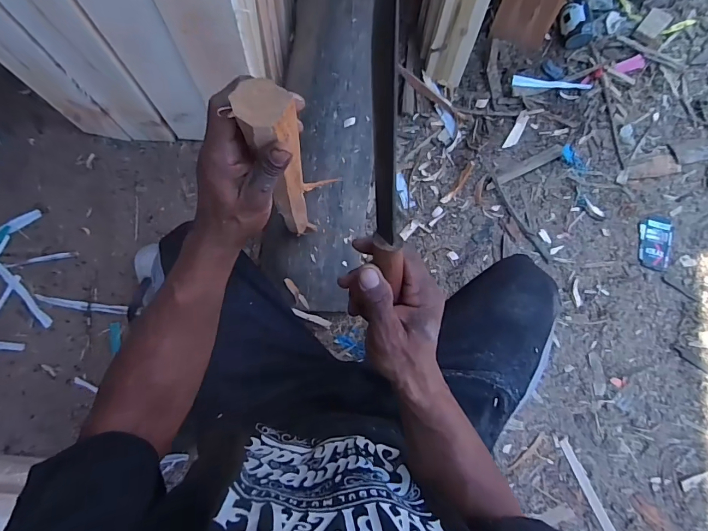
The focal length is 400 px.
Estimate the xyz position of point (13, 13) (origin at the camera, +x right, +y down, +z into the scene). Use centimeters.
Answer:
(-47.0, -34.8, 54.9)

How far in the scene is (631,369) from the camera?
32.98 inches

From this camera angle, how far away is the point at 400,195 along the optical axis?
0.880 m

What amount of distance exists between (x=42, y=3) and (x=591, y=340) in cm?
108.8

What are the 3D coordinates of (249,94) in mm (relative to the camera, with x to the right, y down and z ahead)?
(-70, -115, 269)

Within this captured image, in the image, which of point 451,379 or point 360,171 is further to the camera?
point 360,171

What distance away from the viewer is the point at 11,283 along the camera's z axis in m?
0.862

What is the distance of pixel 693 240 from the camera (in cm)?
87.7

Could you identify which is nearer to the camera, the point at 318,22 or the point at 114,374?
the point at 114,374

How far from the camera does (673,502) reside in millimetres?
795

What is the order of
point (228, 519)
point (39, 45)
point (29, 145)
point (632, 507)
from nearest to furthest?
point (228, 519)
point (39, 45)
point (632, 507)
point (29, 145)

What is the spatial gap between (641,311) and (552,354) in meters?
0.208

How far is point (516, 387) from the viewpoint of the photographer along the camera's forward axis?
0.535 meters

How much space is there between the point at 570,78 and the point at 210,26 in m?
0.779

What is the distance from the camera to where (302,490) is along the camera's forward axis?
0.354m

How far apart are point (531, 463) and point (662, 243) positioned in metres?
0.544

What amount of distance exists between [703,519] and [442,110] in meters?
0.987

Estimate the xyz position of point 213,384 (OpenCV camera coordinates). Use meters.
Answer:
(-0.197, 0.167, 0.555)

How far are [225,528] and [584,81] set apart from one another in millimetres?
1065

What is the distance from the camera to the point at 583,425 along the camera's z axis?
81.7 centimetres

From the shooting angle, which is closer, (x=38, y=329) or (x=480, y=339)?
(x=480, y=339)

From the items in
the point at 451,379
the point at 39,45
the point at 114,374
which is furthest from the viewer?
the point at 39,45

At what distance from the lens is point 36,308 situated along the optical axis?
848 mm
